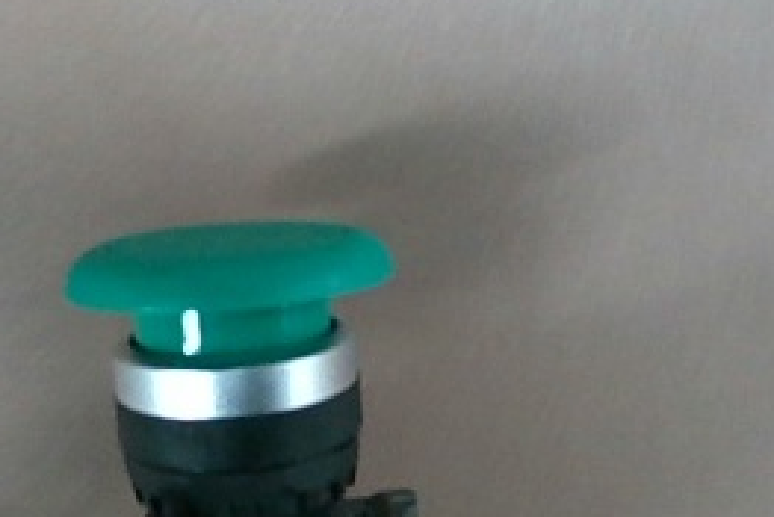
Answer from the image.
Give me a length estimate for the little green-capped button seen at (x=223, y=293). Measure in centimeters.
around 3.7cm
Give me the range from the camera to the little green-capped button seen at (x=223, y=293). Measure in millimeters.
around 131mm
